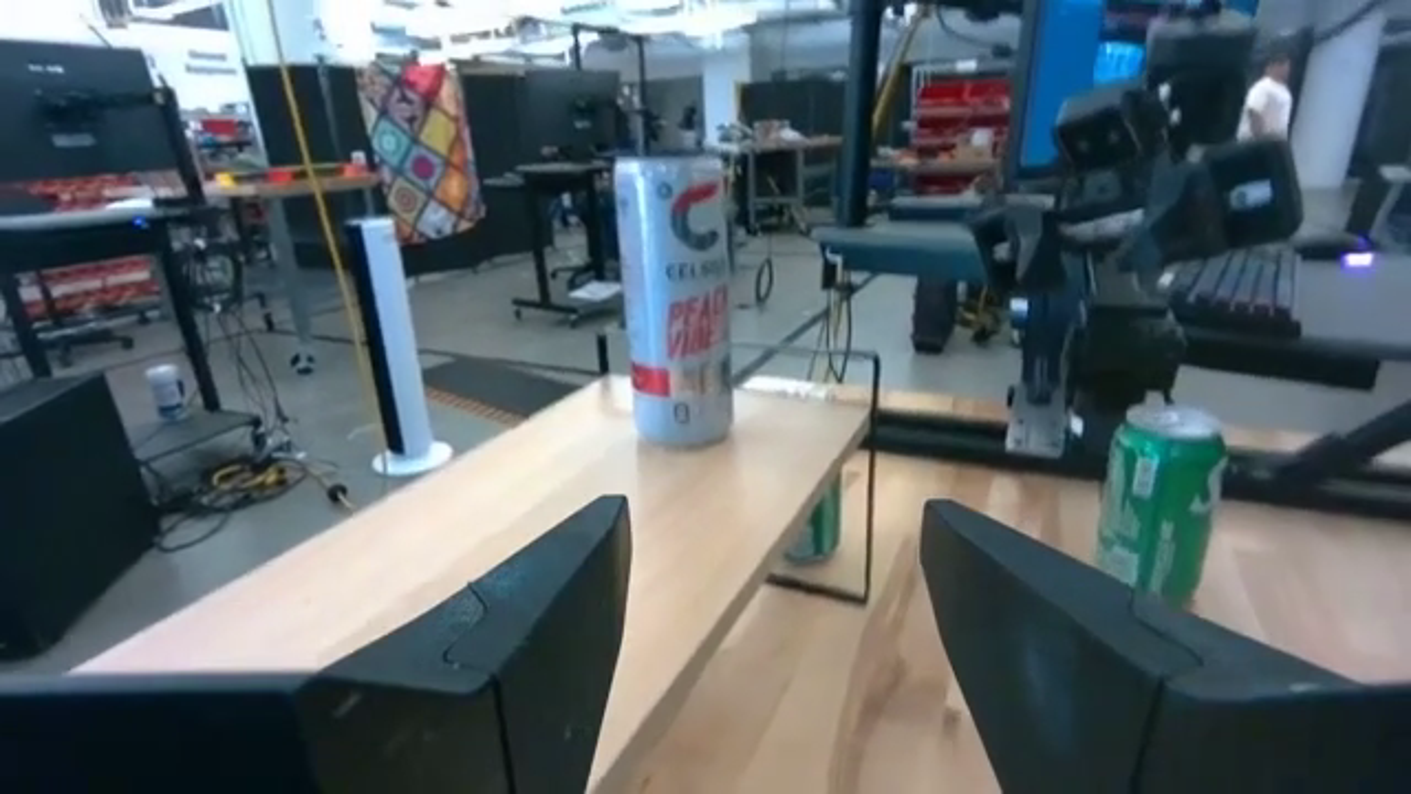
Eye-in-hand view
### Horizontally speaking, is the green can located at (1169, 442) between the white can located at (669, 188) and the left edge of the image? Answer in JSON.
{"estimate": "no"}

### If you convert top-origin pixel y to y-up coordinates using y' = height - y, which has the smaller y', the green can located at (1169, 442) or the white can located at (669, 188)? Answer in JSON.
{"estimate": "the green can"}

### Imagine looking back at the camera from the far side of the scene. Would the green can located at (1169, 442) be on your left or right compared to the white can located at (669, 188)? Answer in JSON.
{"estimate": "left"}

